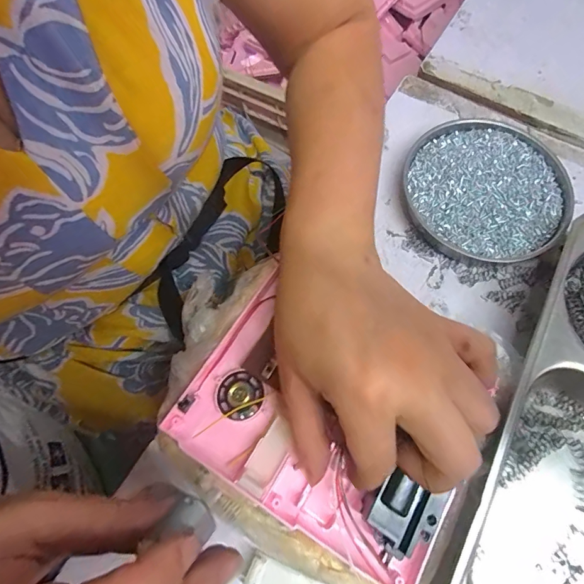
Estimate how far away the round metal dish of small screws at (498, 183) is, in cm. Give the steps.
Edge pixels: (403, 191), (573, 191)
Physical span ≈ 14.6 cm
Span in the image = 573 − 403 = 170 px
Focal length ≈ 400 px
Depth = focal length × physical span ÷ span in the image = 400 × 14.6 ÷ 170 = 34.4 cm
